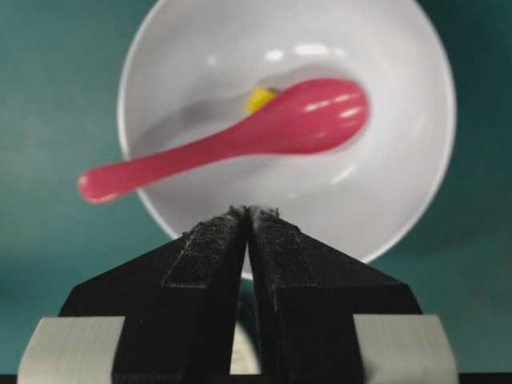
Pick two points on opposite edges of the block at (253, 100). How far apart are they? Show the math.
Physical size ≈ 1.6 cm
Edges: (245, 107), (268, 89)
Size in pixels = √((268 - 245)² + (107 - 89)²) = 29 px
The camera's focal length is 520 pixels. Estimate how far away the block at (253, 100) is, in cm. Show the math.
Depth = focal length · physical size / size in pixels = 520 · 1.6 / 29 = 28.7 cm
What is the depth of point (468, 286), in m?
0.298
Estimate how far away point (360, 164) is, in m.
0.280
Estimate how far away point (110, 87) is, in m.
0.320
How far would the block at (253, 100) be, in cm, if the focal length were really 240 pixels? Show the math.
Depth = focal length · physical size / size in pixels = 240 · 1.6 / 29 = 13.2 cm
